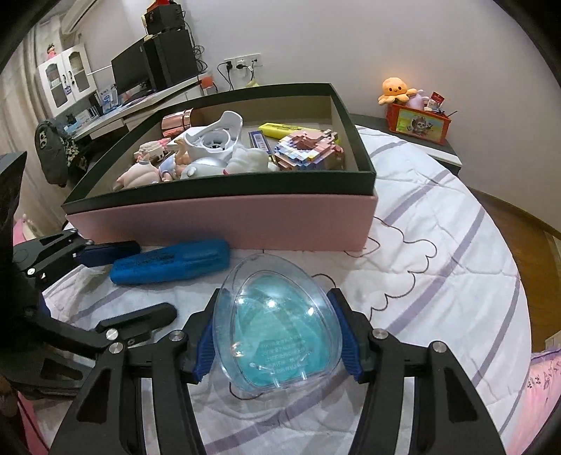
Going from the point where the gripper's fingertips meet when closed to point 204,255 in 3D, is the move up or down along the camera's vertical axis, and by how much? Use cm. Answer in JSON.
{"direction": "up", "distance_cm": 2.7}

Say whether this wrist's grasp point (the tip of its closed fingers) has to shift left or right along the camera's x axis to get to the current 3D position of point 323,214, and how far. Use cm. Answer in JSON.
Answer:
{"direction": "right", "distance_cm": 2.4}

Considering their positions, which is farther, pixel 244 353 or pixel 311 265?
pixel 311 265

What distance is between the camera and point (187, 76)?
0.932 metres

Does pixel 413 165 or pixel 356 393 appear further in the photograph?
pixel 413 165

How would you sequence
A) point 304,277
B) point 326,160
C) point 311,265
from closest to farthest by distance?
point 304,277
point 311,265
point 326,160

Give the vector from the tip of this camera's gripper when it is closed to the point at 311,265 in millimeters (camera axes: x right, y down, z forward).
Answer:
(20, -21, 2)

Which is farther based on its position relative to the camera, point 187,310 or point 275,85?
point 275,85

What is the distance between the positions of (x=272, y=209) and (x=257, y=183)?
17 mm

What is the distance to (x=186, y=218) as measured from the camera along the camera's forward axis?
0.126m

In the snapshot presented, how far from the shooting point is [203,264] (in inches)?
5.13

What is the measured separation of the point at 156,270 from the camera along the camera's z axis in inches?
5.09

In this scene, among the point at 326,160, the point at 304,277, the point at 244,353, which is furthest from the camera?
the point at 326,160

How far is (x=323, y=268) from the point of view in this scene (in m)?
0.129

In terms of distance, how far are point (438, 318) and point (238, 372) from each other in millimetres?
112

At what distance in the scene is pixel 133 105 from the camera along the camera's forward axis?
2.718 ft

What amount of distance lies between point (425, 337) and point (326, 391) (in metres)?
0.062

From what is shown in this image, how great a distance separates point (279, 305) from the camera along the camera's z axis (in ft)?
0.308

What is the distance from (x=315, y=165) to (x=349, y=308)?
0.113 m

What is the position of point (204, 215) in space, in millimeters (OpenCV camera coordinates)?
(-43, -15, 123)

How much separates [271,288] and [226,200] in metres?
0.051

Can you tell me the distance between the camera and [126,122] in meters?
0.871

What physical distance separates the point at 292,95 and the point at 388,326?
28.7 centimetres

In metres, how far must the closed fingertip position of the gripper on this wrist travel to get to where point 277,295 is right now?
0.033

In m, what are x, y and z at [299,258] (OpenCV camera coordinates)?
(0.015, 0.011, 0.135)

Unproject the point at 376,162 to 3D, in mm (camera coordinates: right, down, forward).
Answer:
(98, -77, 187)

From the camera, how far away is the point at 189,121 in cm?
24.9
